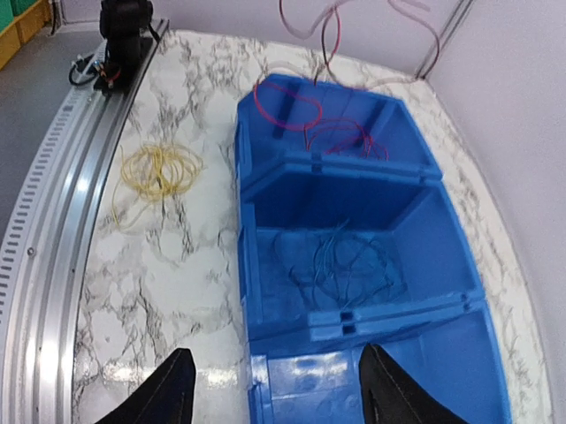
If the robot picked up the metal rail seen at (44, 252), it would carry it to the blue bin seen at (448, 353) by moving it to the right in the frame.
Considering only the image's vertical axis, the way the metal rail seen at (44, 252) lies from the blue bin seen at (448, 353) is up.
